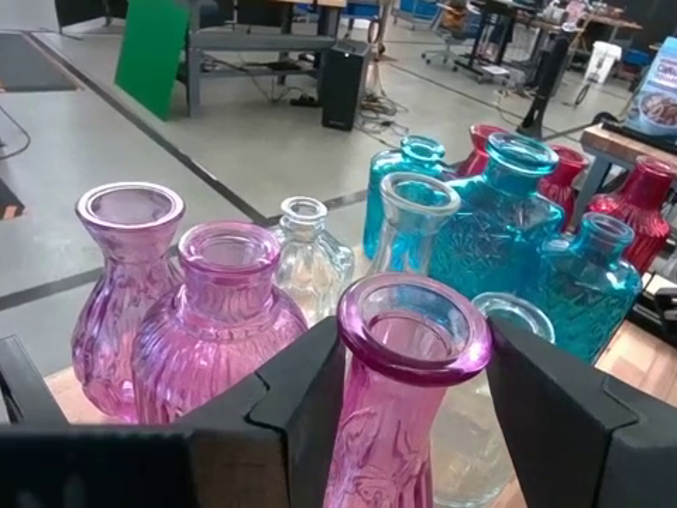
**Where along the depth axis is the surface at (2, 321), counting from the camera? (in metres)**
1.557

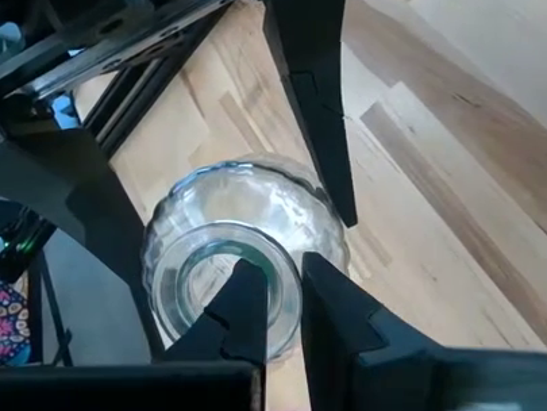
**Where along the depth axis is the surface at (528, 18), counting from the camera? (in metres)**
0.318

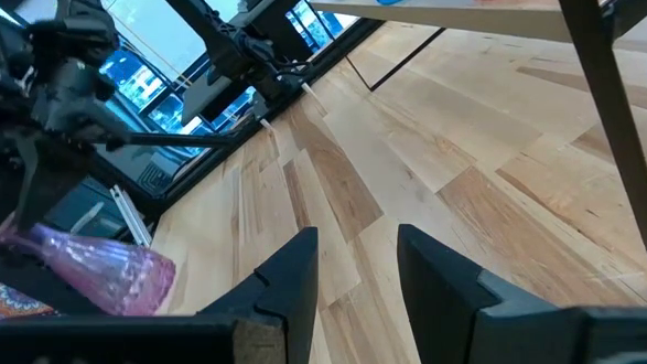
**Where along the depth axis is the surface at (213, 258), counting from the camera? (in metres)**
0.476

